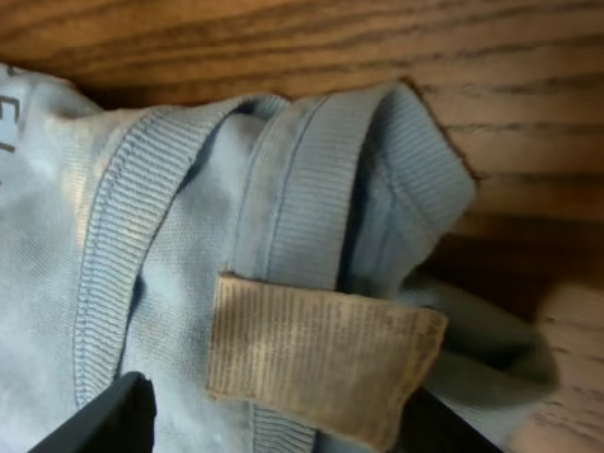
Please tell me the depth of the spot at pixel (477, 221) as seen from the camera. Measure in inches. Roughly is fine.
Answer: Maybe 5 inches.
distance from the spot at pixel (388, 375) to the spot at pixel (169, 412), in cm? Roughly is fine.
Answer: ~7 centimetres
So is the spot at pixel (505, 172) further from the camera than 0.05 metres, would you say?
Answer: Yes
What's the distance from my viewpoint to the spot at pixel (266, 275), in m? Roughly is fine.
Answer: It's about 0.11 metres away.
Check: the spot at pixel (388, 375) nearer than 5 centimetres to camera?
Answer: No
